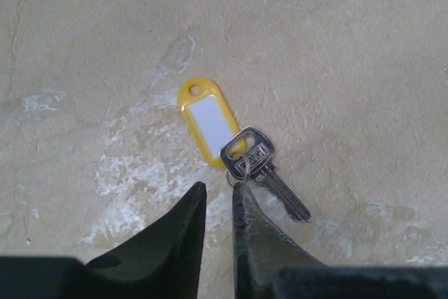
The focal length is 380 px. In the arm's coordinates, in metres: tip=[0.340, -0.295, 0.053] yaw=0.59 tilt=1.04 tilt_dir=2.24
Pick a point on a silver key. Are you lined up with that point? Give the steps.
Silver key: at (251, 164)
Going straight down, the gripper lands at: (231, 194)
Error right in the picture ≈ 0.011 m
Error up in the picture ≈ 0.014 m
Picture right, in the arm's axes = (cos(yaw), sin(yaw)) = (cos(0.59), sin(0.59)) = (0.831, 0.556)
Picture up, in the arm's axes = (-sin(yaw), cos(yaw)) = (-0.556, 0.831)
Move = error right × picture right + error up × picture up = 0.011 × (0.831, 0.556) + 0.014 × (-0.556, 0.831) = (0.001, 0.018) m
New position = tip + move = (0.340, -0.295) + (0.001, 0.018) = (0.341, -0.277) m
Distance to move = √(0.001² + 0.018²) = 0.018 m
Lined up (within 0.02 m)? 0.018 < 0.02, so yes
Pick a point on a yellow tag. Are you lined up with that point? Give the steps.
Yellow tag: at (202, 105)
Going straight down, the gripper lands at: (231, 194)
Error right in the picture ≈ -0.014 m
Error up in the picture ≈ 0.044 m
Picture right, in the arm's axes = (cos(yaw), sin(yaw)) = (cos(0.59), sin(0.59)) = (0.831, 0.556)
Picture up, in the arm's axes = (-sin(yaw), cos(yaw)) = (-0.556, 0.831)
Move = error right × picture right + error up × picture up = -0.014 × (0.831, 0.556) + 0.044 × (-0.556, 0.831) = (-0.036, 0.029) m
New position = tip + move = (0.340, -0.295) + (-0.036, 0.029) = (0.304, -0.266) m
Distance to move = √((-0.036)² + 0.029²) = 0.046 m
Lined up (within 0.02 m)? 0.046 ≥ 0.02, so no
